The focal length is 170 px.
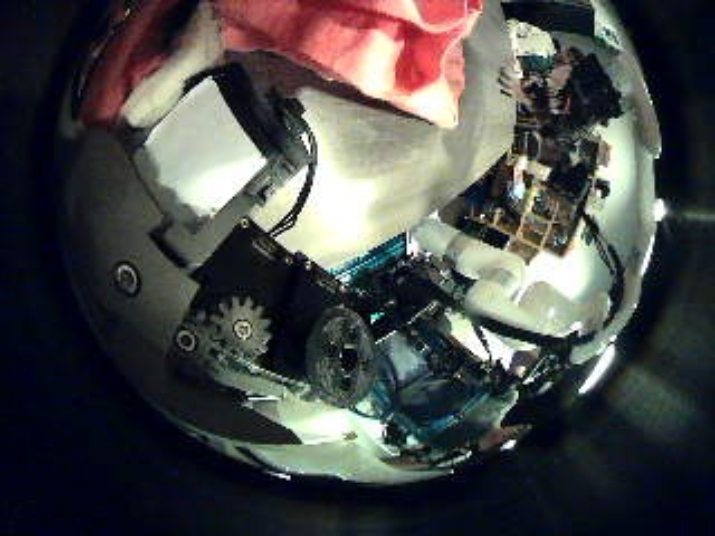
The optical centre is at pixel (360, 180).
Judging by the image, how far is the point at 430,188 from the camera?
0.329m

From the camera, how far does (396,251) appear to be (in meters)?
0.472

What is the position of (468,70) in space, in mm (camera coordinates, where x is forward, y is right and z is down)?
(300, 248, -254)

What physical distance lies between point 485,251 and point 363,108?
400 mm

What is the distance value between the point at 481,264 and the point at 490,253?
0.034m

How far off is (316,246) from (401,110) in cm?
24.2

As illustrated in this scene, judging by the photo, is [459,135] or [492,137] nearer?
[459,135]

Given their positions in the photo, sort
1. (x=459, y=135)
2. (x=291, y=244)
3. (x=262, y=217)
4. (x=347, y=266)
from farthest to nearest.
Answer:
(x=347, y=266)
(x=459, y=135)
(x=291, y=244)
(x=262, y=217)

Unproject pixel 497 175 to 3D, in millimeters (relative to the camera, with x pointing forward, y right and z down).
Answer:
(1346, 1321, -53)

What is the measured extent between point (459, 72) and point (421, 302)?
0.557 m

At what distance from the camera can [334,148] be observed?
0.210 m

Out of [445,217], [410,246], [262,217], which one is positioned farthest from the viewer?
[445,217]

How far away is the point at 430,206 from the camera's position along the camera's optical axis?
1.139 feet

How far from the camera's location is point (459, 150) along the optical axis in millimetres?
348

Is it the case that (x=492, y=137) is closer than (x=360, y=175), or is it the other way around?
(x=360, y=175)

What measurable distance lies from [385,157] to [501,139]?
0.538 meters

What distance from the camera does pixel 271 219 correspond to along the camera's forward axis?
7.61 inches

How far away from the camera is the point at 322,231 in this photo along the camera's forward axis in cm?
23.4

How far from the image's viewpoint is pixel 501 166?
132.8cm

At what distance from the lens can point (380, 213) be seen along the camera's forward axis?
0.280 m

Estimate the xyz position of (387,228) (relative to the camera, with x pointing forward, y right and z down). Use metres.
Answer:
(0.299, 0.050, 0.088)

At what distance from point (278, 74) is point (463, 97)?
1.184ft

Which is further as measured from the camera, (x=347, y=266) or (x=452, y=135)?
(x=347, y=266)
